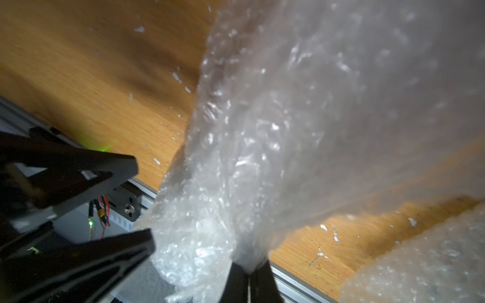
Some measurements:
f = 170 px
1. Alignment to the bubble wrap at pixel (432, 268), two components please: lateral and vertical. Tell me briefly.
129mm to the right and 32mm down in the tool frame.
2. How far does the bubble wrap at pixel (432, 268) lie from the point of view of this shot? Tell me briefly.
Its depth is about 117mm.
